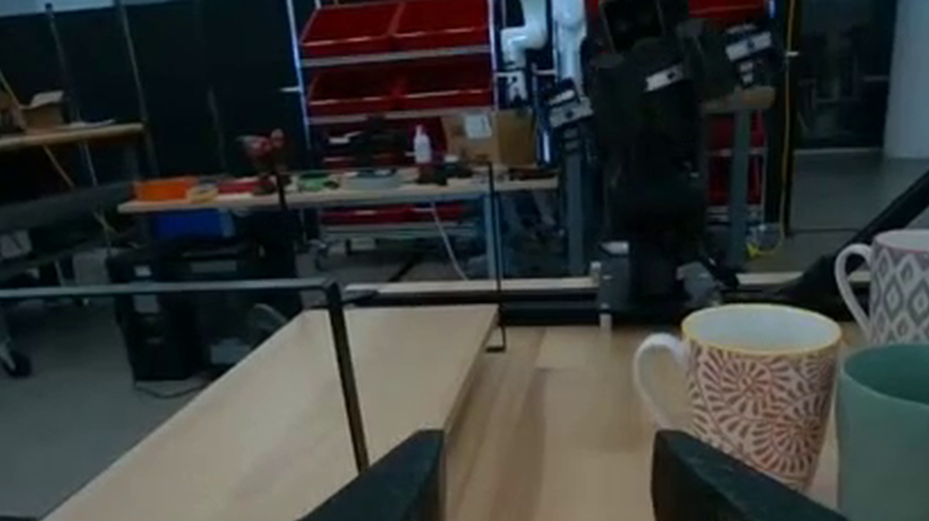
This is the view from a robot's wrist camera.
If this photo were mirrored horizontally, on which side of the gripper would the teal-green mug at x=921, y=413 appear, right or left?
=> left
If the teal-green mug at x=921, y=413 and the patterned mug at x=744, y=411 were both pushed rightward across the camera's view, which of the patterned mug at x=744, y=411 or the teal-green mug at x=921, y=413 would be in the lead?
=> the teal-green mug
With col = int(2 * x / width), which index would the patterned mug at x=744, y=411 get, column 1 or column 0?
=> column 1
